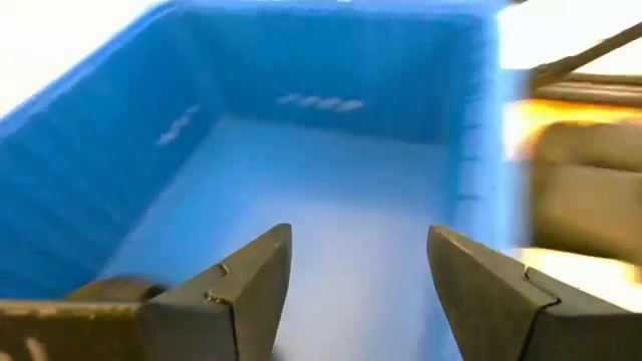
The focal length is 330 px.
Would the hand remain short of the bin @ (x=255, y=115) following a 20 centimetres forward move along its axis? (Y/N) Y
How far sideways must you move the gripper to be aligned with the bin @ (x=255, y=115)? I'd say 4.8 inches left.
